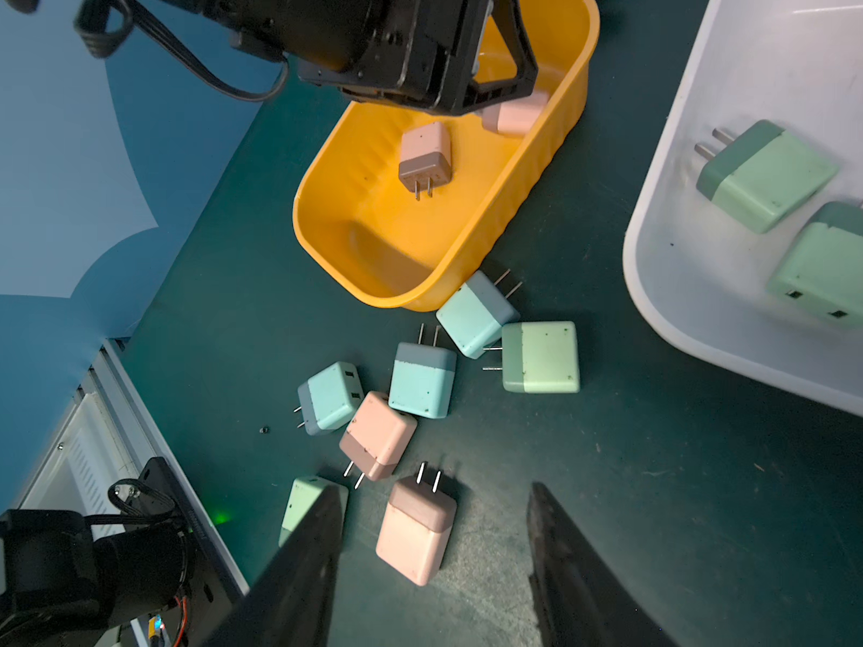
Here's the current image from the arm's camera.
> Aligning with the green plug at (x=766, y=173). Lateral correction? Vertical correction? No need to be exact.
182 mm to the right, 60 mm up.
> Estimate how far from the lens the green plug at (x=766, y=173) is. No need to be exact.
200 mm.
